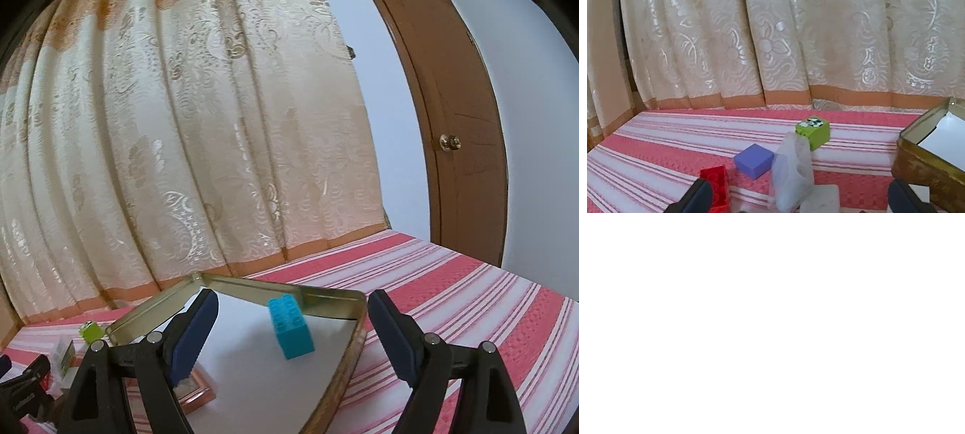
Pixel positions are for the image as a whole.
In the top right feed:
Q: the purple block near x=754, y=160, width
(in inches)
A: The purple block near x=754, y=160: about 1.9 inches.
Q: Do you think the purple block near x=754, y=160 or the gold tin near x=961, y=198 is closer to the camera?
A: The closer one is the gold tin.
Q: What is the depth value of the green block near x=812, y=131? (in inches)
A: Estimated at 11.1 inches.
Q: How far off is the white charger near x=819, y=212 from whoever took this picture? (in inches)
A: Close to 6.8 inches.
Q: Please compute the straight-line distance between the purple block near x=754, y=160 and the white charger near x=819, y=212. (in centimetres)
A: Just about 11.1 centimetres.
